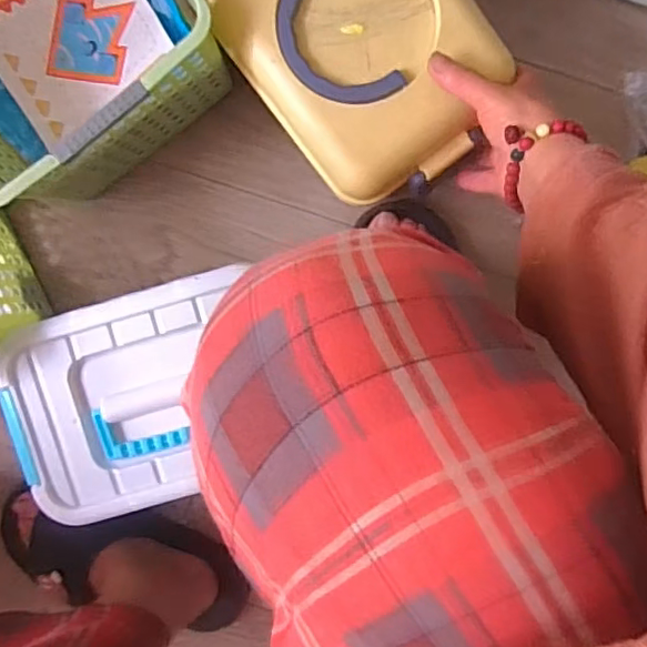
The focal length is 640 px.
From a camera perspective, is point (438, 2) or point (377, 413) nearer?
point (377, 413)

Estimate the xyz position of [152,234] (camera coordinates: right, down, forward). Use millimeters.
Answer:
(-165, -87, 622)

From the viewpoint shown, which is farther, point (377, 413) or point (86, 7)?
point (86, 7)

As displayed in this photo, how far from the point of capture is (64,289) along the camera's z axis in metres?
0.621

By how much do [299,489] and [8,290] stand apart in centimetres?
44.0

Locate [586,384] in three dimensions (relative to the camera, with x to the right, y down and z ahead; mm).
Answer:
(122, 28, 292)

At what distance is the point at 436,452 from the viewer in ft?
0.667

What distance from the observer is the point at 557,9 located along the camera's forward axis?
1.916 ft

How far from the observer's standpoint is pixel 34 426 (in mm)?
503

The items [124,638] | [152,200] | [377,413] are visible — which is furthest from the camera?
[152,200]

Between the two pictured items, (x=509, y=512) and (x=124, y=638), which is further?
(x=124, y=638)

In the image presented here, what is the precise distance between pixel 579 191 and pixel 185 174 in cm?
39.5

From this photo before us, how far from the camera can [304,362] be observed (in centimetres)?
20.3

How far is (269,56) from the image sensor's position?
1.473ft

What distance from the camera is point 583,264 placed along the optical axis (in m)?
0.302

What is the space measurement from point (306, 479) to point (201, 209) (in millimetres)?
456

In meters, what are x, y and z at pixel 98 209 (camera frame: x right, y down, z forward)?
(-0.216, -0.111, 0.617)

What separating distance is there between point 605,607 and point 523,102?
30.0cm

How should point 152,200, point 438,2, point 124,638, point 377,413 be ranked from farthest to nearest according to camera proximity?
point 152,200
point 124,638
point 438,2
point 377,413

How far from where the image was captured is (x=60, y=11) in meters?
0.536

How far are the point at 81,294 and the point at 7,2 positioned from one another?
0.256 meters

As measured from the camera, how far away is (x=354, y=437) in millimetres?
201

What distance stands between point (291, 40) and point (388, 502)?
1.168ft
